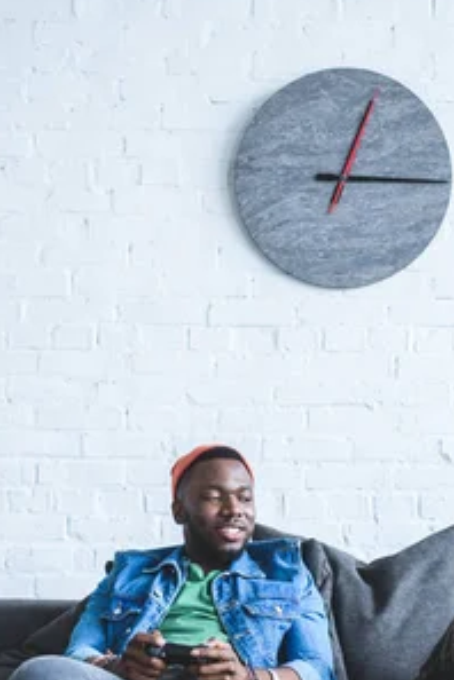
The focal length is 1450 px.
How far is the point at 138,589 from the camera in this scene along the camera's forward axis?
290 centimetres

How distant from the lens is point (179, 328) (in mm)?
3782

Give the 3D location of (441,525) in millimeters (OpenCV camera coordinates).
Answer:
(550, 475, 3690)

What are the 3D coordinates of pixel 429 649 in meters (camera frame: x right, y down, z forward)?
(0.44, 0.68, 3.14)

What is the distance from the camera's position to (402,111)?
12.6 ft

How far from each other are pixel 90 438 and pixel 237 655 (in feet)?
3.92

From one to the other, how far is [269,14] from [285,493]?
1254 mm

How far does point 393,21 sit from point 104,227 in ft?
3.05

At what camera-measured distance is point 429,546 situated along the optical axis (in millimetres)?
3254

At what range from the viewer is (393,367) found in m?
3.75

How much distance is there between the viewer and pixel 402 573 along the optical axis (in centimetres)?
322

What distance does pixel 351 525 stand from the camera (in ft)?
12.1

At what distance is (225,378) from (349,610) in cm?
81

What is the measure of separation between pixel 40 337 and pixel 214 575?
1.10 meters

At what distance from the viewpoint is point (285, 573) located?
9.54 ft

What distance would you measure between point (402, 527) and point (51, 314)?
3.47 feet

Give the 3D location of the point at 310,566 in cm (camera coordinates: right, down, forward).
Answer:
(19, 50, 320)

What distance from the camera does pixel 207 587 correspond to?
2.91 m
